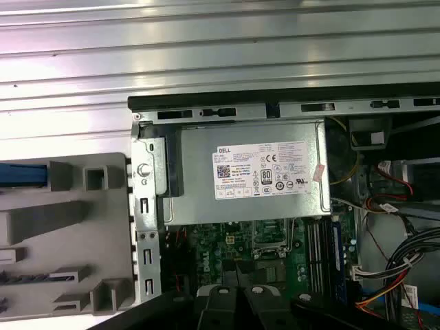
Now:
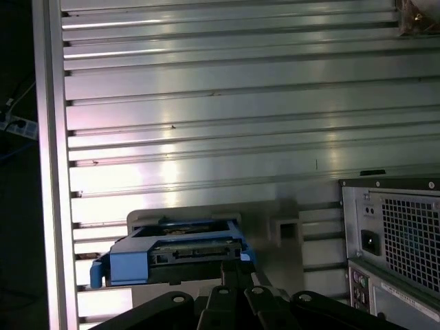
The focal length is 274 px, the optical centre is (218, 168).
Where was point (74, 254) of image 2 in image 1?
out of view
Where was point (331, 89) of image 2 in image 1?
[162, 50]
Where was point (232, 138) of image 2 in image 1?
[66, 96]
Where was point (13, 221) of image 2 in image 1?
out of view
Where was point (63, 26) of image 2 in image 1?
out of view
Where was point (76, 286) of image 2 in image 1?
out of view
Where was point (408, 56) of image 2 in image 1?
[238, 18]
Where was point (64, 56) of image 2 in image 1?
out of view
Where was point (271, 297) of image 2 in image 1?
on the gripper
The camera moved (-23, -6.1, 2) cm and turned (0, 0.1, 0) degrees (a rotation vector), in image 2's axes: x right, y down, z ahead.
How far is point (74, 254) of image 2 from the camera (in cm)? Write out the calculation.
Same point in image 1: out of view, so can't triangulate
Estimated depth ≈ 34.8 cm
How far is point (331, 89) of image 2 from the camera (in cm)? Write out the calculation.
Same point in image 1: (162, 50)
Lens distortion: small
With the camera's turn undone = (162, 50) rotated by (0, -0.1, 0) degrees = (162, 50)
Disparity in x = 162 - 331 = -169 px
Pixels from centre = 162 - 218 = -56 px
Depth = (focal length × move right - pixels from centre × move ahead) / disparity = (274 × (-23) - (-56) × 2) / (-169) = (-6302 - (-112)) / (-169) = -6190 / (-169) = 36.6 cm
